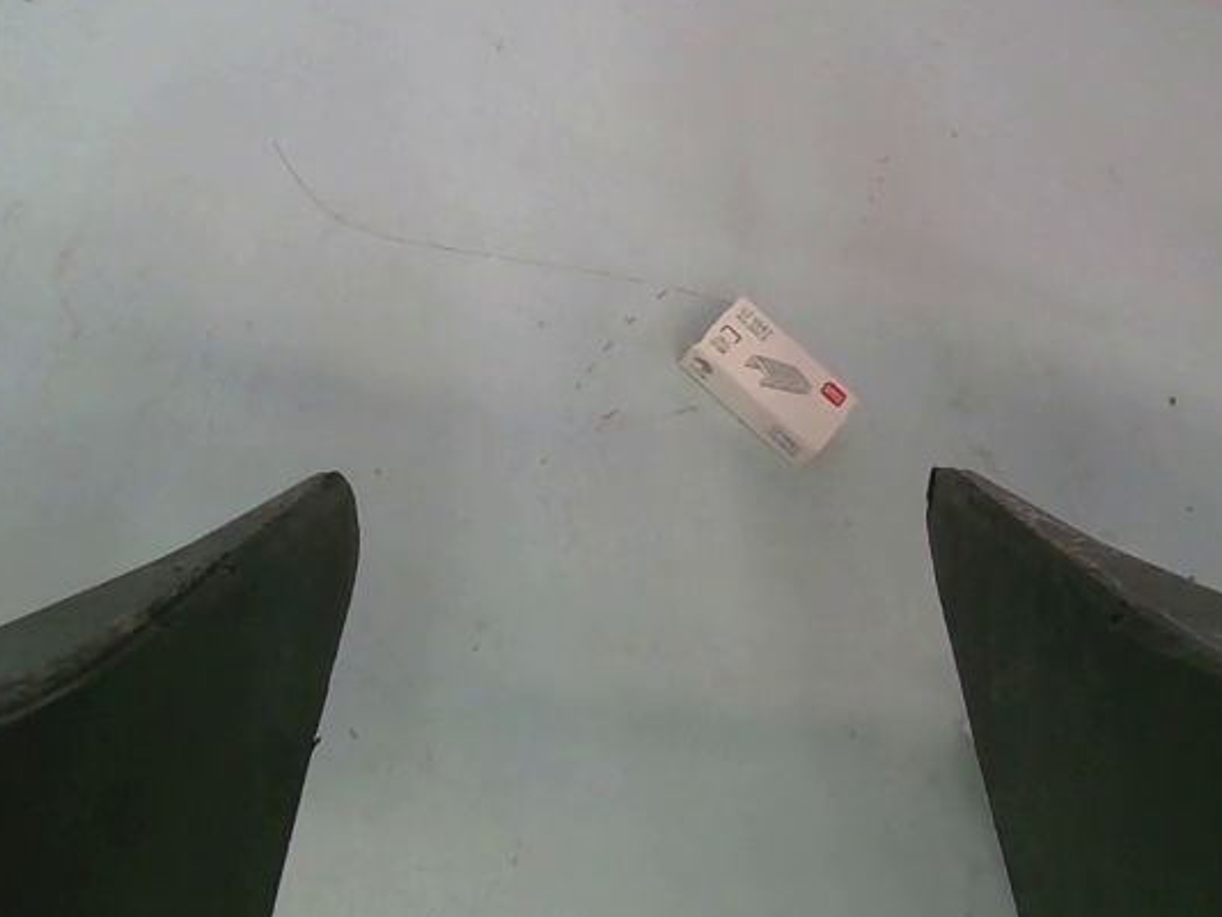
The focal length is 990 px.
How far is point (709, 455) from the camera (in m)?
0.33
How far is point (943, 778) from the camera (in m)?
0.29
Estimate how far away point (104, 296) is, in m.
0.28
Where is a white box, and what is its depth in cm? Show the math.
Location: (750, 365)
Opposite edges: (712, 329), (828, 436)
Size in the image = sqrt((828 - 712)^2 + (436 - 329)^2) = 158 px
Actual size: about 5.2 cm
Depth = focal length * actual size / size in the image = 990 * 5.2 / 158 = 32.6 cm
